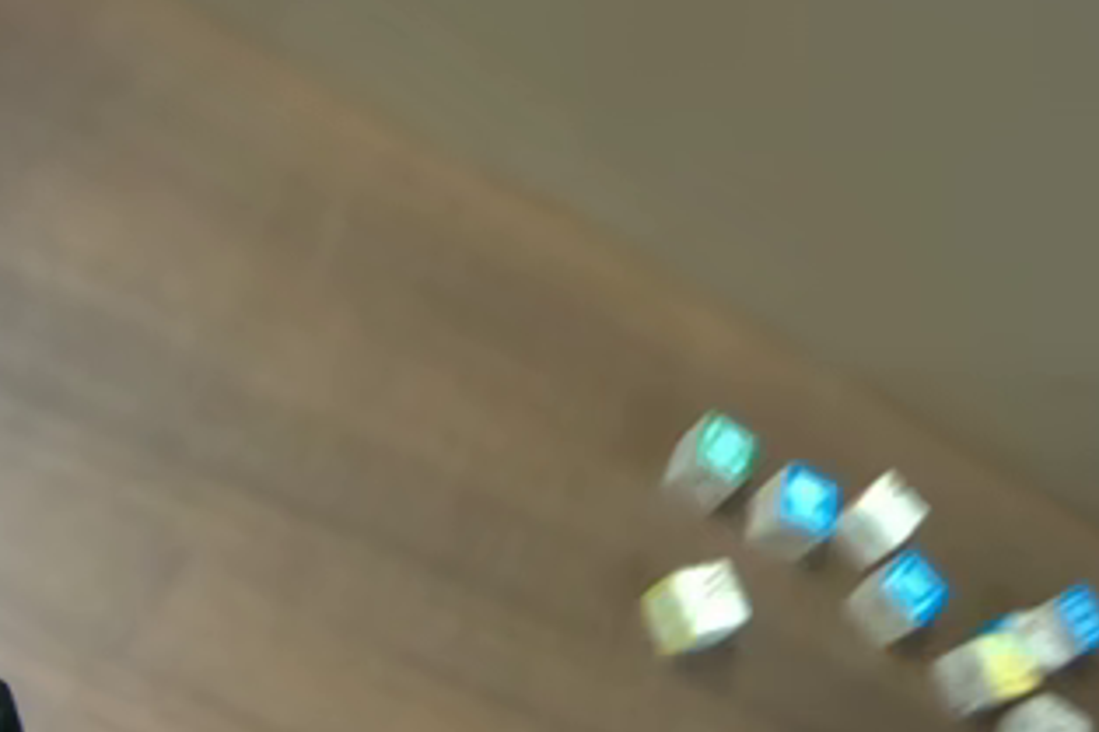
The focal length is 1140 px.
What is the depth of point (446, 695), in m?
0.452
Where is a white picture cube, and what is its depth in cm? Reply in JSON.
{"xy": [698, 600], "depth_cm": 49.5}
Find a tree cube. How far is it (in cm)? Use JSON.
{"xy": [901, 597], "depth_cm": 55.4}
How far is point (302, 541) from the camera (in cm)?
46.2
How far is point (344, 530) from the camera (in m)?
0.474
